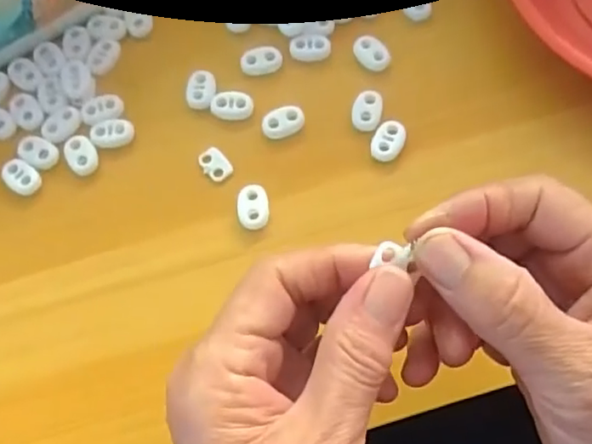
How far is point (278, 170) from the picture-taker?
0.307 meters

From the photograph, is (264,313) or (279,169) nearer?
(264,313)

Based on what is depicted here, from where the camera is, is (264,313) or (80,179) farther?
(80,179)

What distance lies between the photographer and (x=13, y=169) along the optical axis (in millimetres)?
310

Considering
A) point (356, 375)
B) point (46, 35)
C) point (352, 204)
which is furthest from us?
point (46, 35)

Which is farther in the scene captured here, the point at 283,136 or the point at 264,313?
the point at 283,136

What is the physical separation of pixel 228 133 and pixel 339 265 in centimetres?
14.3

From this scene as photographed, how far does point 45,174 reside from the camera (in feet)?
1.025

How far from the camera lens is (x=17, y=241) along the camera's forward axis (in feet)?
1.005

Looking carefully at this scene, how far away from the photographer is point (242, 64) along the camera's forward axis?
324 millimetres

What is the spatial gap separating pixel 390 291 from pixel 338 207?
0.371ft

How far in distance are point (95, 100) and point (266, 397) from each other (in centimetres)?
20.4

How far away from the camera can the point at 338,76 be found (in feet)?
1.061

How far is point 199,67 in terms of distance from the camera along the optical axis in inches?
12.98

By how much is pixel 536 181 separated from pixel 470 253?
3.5 cm

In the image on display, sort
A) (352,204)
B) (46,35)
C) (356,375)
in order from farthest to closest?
1. (46,35)
2. (352,204)
3. (356,375)

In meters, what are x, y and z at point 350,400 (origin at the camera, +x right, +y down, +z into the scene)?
(0.016, 0.052, 0.175)

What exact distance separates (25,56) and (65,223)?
0.102 meters

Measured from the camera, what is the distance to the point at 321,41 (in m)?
0.326

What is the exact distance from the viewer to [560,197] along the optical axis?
19.4 cm

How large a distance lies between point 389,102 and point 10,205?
20.4 centimetres

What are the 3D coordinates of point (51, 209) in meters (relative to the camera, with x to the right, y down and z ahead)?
(-0.125, -0.006, 0.309)

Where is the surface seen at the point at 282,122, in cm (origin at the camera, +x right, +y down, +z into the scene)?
(-0.7, -5.2, 31.1)
